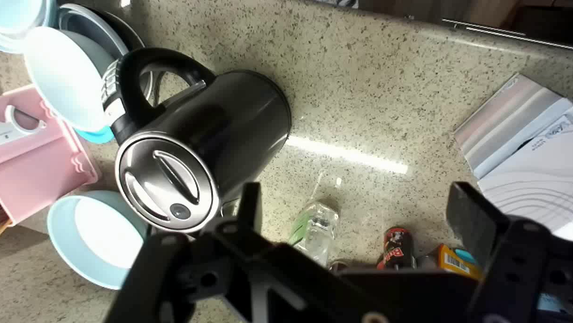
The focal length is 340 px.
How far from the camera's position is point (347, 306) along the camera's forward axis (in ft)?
0.240

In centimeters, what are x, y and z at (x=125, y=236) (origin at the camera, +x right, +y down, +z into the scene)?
(-33.5, 15.7, 72.4)

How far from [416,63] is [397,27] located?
56 mm

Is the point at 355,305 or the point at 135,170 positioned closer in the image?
the point at 355,305

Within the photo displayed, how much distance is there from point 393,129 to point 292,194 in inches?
8.29

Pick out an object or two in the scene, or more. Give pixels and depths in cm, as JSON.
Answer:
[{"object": "pink holder", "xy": [36, 166], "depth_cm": 64.6}, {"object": "top box", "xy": [539, 174], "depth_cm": 30.7}]

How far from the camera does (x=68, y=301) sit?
864mm

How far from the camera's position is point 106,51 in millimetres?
516

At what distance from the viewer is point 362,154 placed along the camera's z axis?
551 millimetres

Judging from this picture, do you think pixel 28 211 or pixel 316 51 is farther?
pixel 28 211

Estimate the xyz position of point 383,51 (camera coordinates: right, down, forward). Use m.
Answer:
(0.135, -0.153, 0.476)

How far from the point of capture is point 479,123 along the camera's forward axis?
0.444 m

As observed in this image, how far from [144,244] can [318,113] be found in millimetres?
452

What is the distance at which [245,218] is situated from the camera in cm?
12.6

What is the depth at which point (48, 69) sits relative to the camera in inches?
20.64

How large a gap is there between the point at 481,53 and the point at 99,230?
0.772m

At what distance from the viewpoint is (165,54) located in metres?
0.457

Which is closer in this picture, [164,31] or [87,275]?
[164,31]
